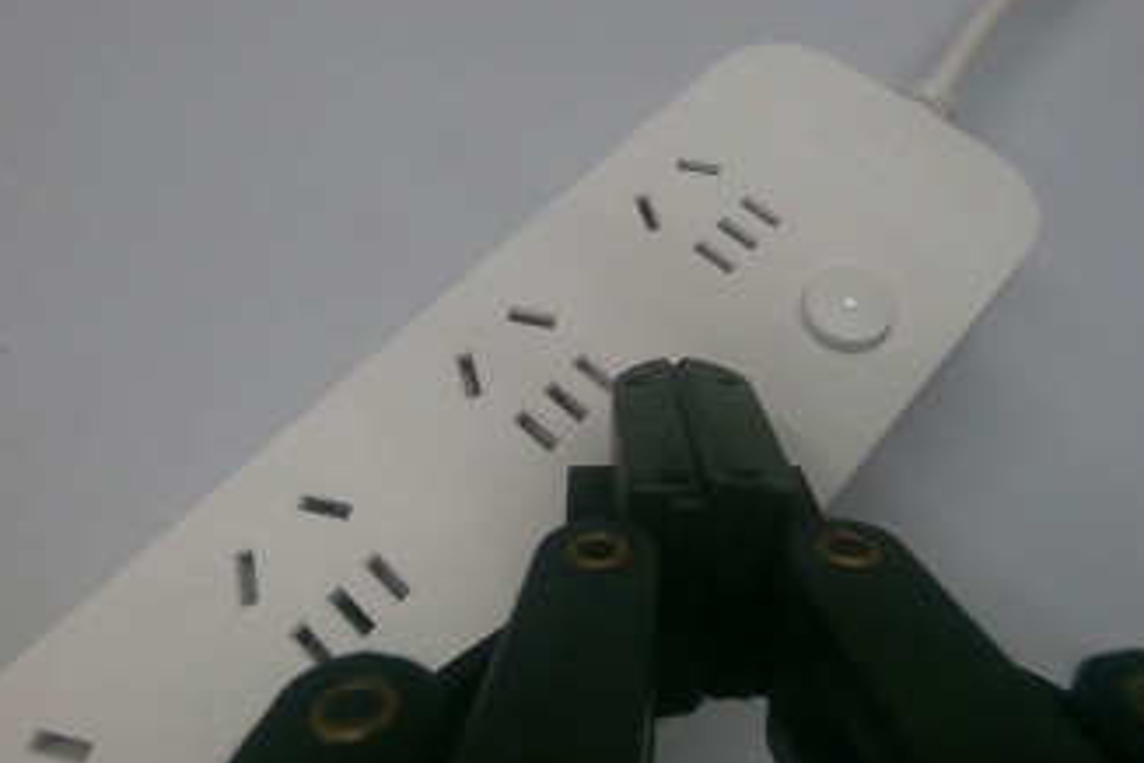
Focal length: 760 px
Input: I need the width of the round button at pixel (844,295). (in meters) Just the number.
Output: 0.015
